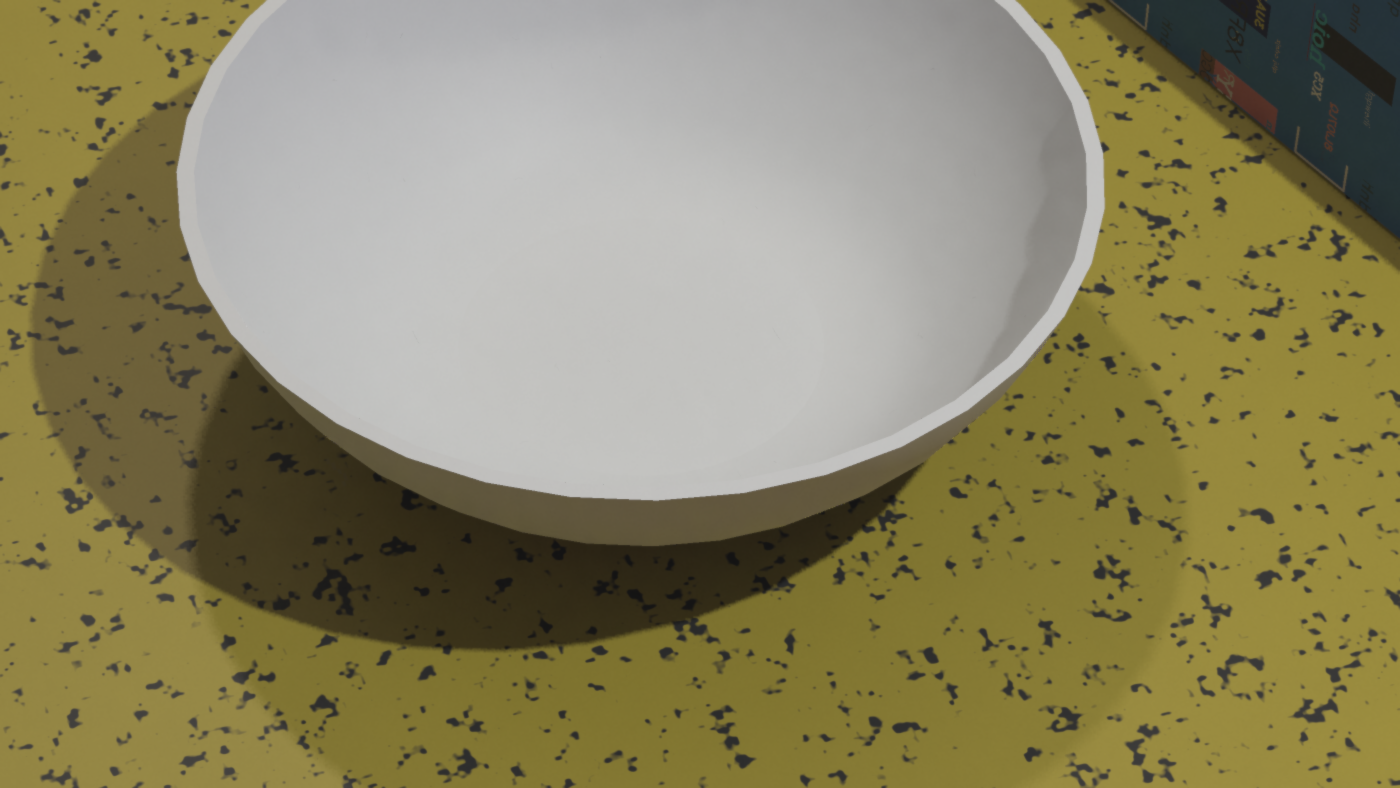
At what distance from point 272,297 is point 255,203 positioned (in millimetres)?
20

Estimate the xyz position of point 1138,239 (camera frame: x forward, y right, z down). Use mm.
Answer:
(823, 82, -29)

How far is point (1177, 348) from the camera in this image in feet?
2.634

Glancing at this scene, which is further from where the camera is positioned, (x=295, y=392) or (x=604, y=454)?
(x=604, y=454)

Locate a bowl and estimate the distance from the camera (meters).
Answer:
[641, 243], 0.815 meters

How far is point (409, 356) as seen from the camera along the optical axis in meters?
0.792

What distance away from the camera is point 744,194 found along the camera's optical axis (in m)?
0.823

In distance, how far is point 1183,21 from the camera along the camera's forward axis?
0.852 meters

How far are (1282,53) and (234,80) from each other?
0.199m

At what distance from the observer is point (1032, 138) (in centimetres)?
78.8

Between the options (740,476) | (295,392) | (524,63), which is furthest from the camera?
(524,63)

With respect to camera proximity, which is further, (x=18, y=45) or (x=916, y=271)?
(x=18, y=45)

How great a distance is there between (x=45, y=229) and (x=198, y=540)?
8.6 cm

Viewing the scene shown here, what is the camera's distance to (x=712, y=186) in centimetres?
82.4

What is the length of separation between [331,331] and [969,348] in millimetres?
114

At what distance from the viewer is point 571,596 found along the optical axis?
0.758 metres

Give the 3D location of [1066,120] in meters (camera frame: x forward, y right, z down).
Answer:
(0.778, 0.065, -0.049)

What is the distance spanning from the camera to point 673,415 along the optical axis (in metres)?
0.784
